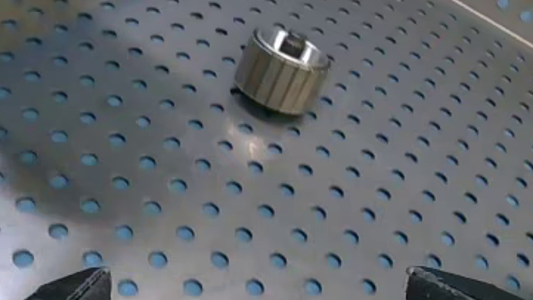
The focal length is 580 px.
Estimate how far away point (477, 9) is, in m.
0.352
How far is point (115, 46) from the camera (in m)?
0.248
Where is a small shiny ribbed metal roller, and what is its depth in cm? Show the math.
Pixel: (281, 70)
Opposite edges: (244, 51), (319, 88)
Span in the image = √((319 − 244)² + (88 − 51)²) = 84 px
Actual span ≈ 3.4 cm
Depth = focal length × actual span ÷ span in the image = 580 × 3.4 ÷ 84 = 23.5 cm
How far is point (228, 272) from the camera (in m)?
0.193
